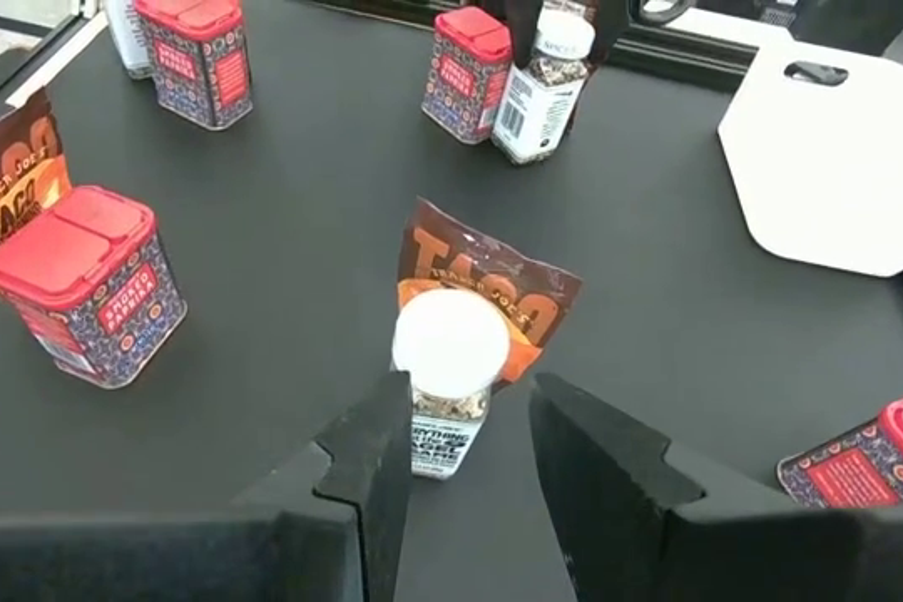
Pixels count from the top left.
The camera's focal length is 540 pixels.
Q1. What forward distance along the gripper's pointing direction separates the fingertips from the jar at x=452, y=331?
A1. 9.8 cm

Q2. What's the distance to the taco seasoning sachet at x=455, y=260 from the camera position?
A2. 23.4 cm

Q3. pointing line of jaws within 2.5 cm of the taco seasoning sachet at x=455, y=260
(Y/N)
A3. Y

